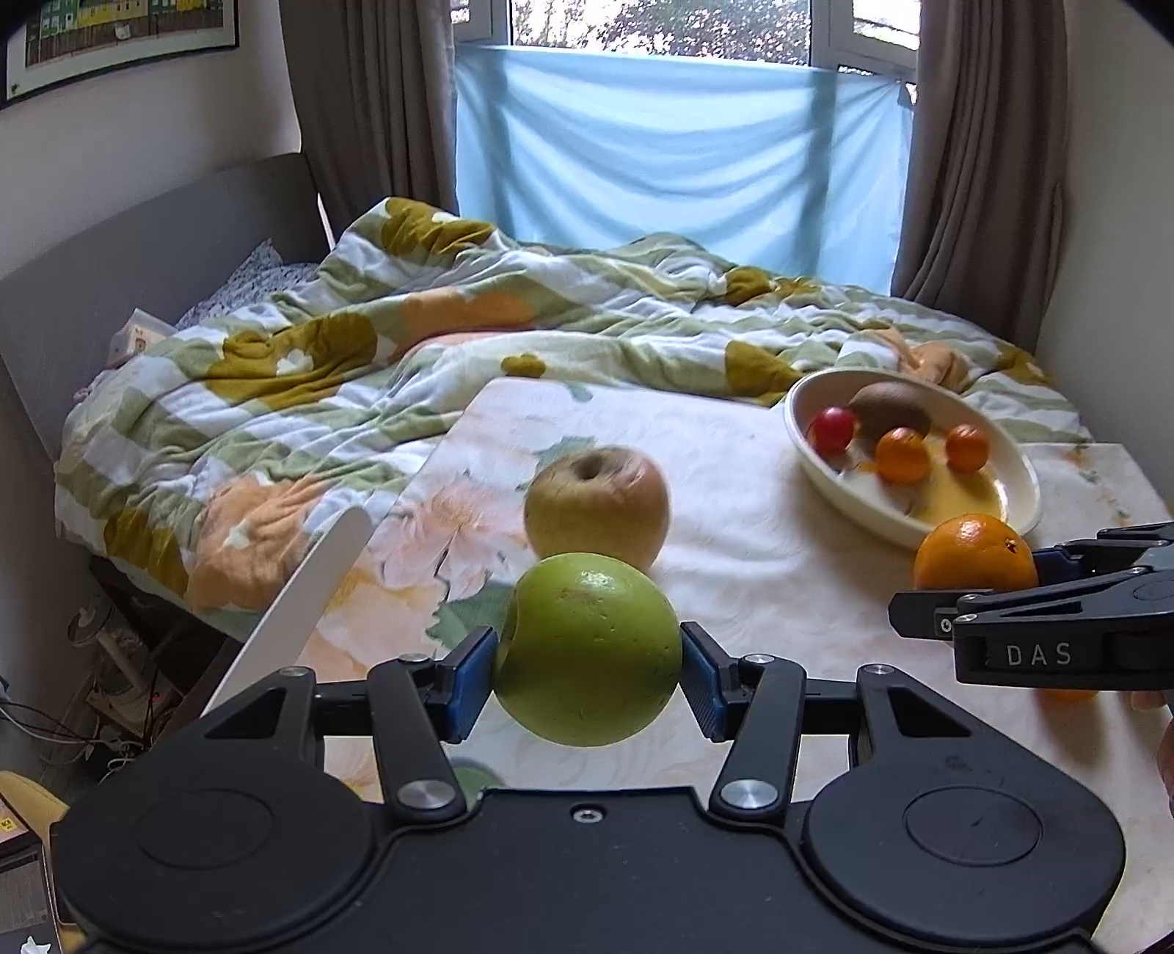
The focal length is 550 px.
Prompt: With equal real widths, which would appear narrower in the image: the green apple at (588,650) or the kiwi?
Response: The kiwi.

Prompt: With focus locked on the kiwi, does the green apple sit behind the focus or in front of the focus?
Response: In front of the focus.

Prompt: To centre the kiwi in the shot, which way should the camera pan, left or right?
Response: Right.

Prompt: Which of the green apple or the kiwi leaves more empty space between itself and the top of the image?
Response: The green apple.

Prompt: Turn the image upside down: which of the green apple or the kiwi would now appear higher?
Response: The green apple.

